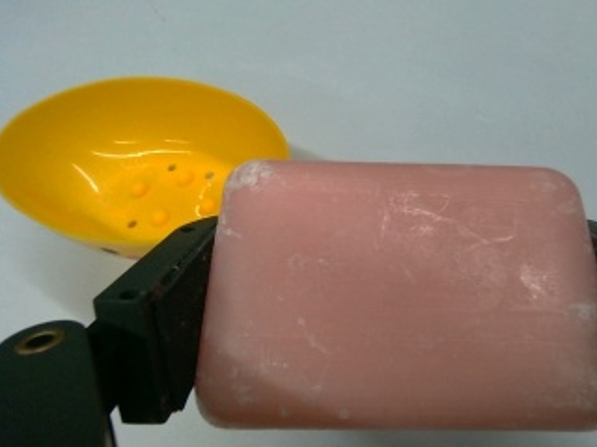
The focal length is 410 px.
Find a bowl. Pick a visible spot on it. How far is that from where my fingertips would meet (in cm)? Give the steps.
Where the fingertips would meet: at (393, 246), depth ~ 11.2 cm
Bowl: at (112, 161), depth ~ 18.4 cm
Forward = object depth - fingertip depth = 18.4 - 11.2 = 7.2 cm
Right of the fingertips ~ -12.2 cm
Down from the fingertips ~ -3.5 cm
Straight-line distance = sqrt(forward**2 + right**2 + down**2) = sqrt(7.2**2 + (-12.2)**2 + (-3.5)**2) = 14.6 cm
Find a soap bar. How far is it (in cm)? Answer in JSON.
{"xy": [407, 306], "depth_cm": 7.2}
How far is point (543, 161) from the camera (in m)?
0.197
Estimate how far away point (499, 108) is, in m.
0.217
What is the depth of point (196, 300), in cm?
7.7
